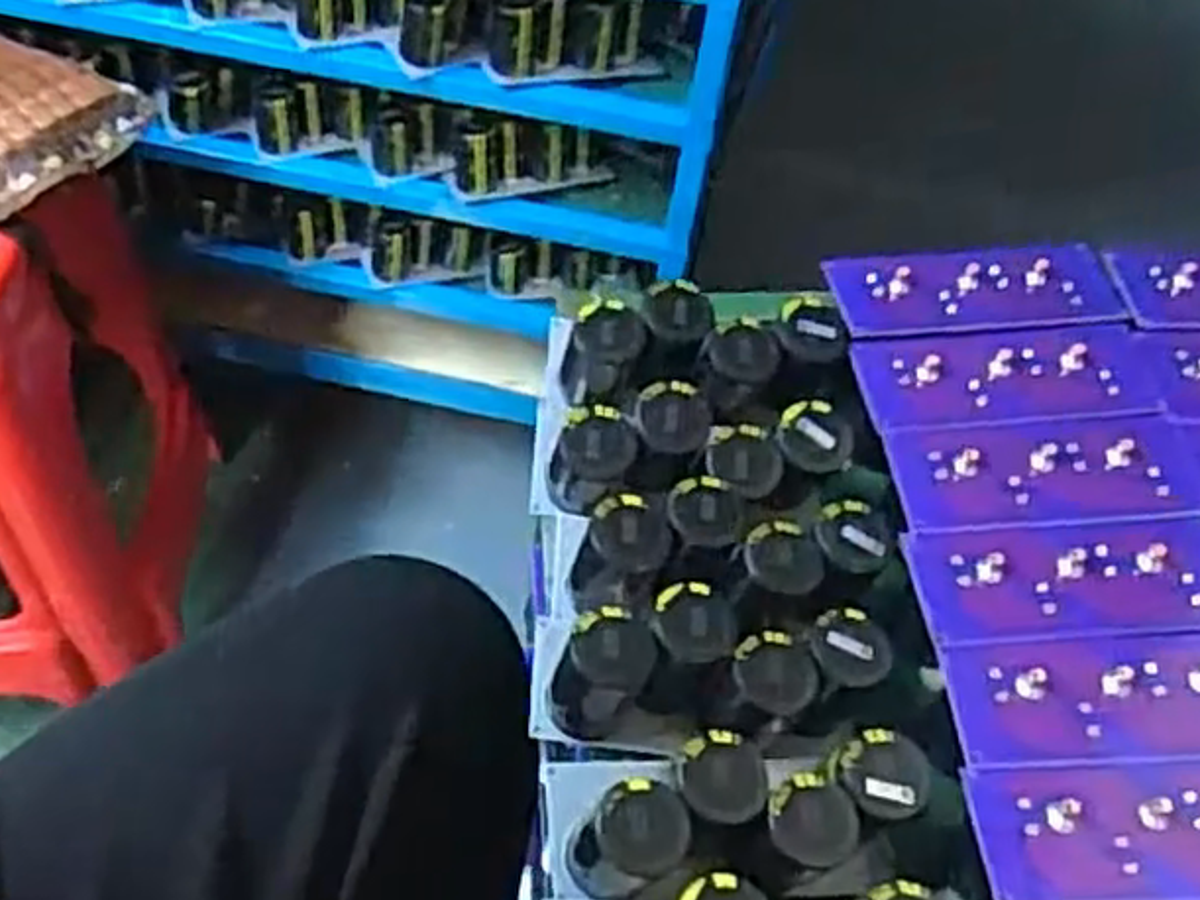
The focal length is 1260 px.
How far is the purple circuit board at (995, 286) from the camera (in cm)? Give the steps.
Edge pixels: (834, 300), (1111, 282)
Real span ~ 13.5 cm
Span in pixels = sqrt((1111 - 834)**2 + (300 - 282)**2) = 278 px
Distance = focal length * real span / span in pixels = 1260 * 13.5 / 278 = 61.2 cm
